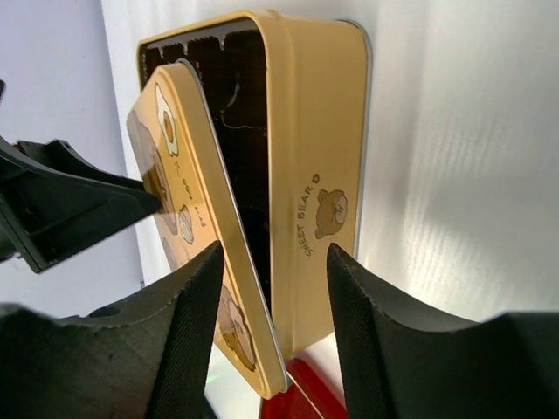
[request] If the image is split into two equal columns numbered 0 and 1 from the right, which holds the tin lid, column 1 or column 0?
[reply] Column 1.
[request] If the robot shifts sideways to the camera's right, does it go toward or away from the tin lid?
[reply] Away from.
